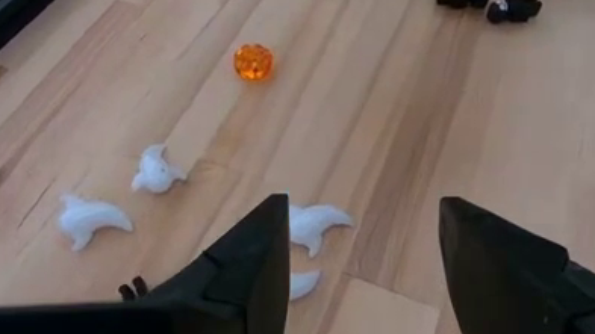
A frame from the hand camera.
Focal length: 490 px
**In a mirror-image copy of the picture, is the orange ball farther left than the white ghost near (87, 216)?**
yes

**From the camera's perspective, if the gripper moves sideways to knock the orange ball aside, is the gripper side farthest from the orange ball its left or right?**
right

**Imagine arms parked at each side of the frame. Which arm, right or left, would need to stretch less to reach the white ghost?**
left

